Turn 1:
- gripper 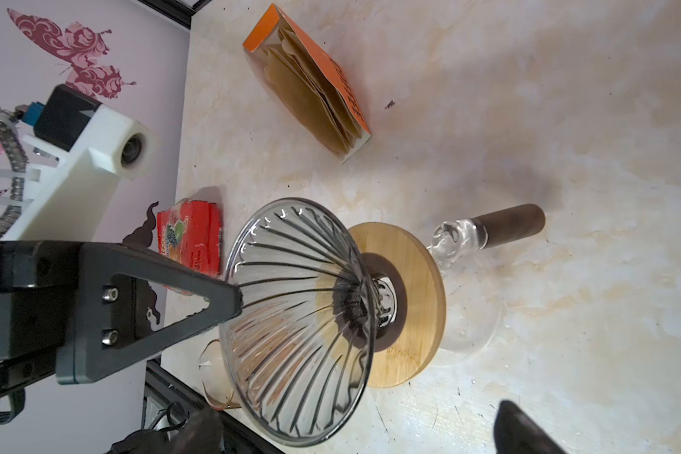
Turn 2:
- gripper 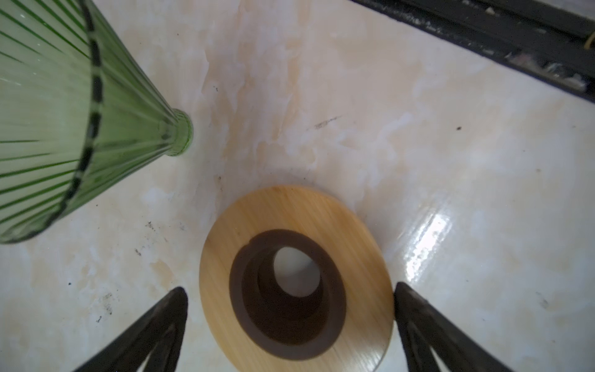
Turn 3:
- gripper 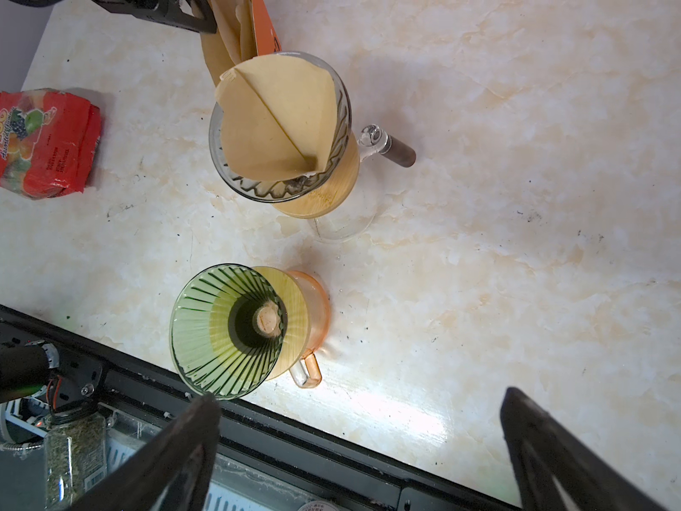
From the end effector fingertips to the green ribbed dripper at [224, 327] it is 8.6 inches.
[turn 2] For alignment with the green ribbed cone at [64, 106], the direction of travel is left.
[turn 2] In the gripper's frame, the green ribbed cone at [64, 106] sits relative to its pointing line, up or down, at 2.7 inches up.
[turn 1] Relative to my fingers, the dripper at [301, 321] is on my left.
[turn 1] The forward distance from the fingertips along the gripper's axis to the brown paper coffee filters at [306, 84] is 12.6 inches.
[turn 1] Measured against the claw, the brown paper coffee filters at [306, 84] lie left.
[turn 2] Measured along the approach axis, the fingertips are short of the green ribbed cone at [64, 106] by 2.0 inches.
